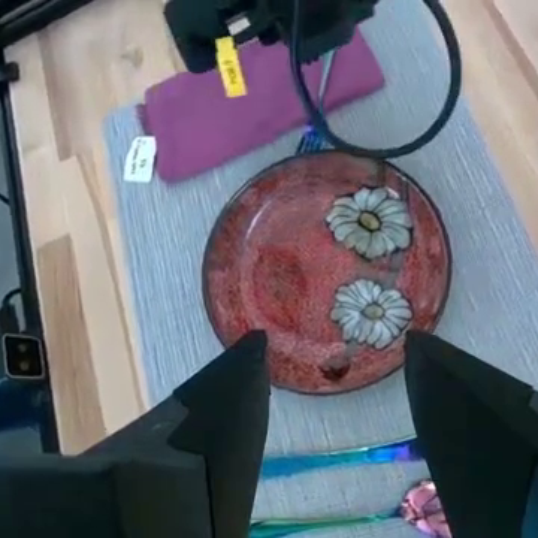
The placemat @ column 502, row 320, left of the hand or right of it? Answer in a sentence.
In the photo, the placemat is found to the right of the gripper.
Does the TCP fall short of the blue utensil @ column 314, row 142 after 30 inches along its heading? Answer yes or no.
no
If we only count the gripper's forward direction, how far is the placemat from the fingertips? Answer in a sentence.
Along where the gripper points, the separation between its tips and the placemat is 9.9 inches.
